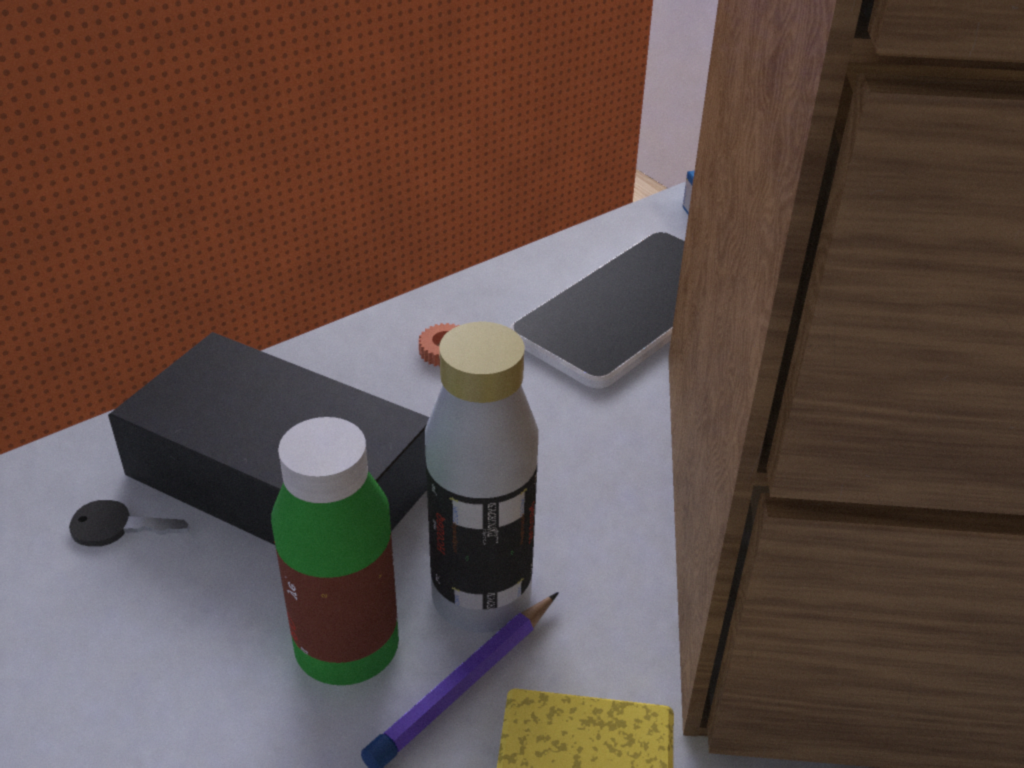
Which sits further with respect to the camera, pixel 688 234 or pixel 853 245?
pixel 688 234

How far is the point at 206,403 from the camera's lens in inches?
20.10

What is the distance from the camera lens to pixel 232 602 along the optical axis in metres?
0.474

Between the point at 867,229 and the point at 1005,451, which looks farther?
the point at 1005,451

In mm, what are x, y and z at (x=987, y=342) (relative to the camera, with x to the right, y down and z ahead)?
(122, -11, 286)

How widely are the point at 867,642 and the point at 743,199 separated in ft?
0.494

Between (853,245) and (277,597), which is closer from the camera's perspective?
(853,245)

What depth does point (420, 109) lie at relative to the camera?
41.06 inches

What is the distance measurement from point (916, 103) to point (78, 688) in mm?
371

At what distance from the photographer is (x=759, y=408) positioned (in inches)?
12.63

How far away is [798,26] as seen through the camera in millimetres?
288

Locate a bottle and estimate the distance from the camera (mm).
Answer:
(335, 554), 394 mm

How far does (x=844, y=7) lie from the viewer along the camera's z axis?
9.66 inches

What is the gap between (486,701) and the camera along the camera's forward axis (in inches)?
17.28

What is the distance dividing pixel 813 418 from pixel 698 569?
0.410 feet

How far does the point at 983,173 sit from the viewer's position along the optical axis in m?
0.256

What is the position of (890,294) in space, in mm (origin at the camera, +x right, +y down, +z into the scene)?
(94, -22, 279)

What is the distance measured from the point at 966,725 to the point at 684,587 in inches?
4.58
